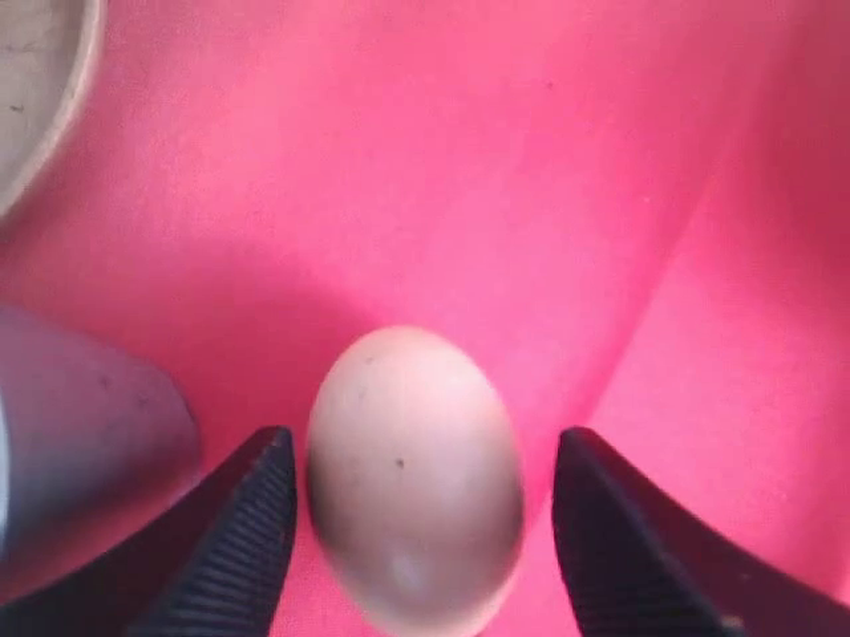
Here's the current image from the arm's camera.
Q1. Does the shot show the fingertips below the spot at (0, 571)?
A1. no

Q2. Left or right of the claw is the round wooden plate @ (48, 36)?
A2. left

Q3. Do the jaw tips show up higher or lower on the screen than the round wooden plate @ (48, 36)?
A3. lower

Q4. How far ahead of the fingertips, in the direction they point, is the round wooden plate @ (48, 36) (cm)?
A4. 8.2 cm

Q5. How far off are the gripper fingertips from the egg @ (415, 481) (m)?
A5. 0.016 m

